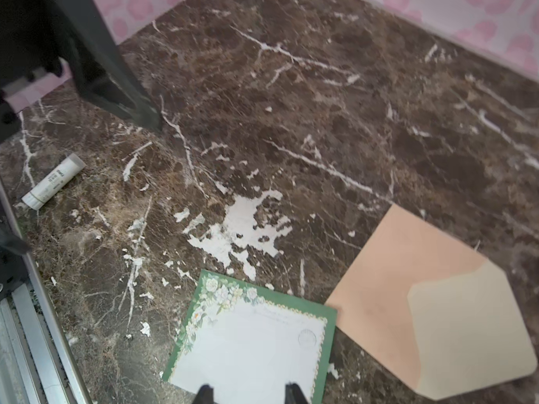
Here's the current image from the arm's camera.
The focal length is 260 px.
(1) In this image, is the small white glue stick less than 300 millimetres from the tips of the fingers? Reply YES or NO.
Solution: NO
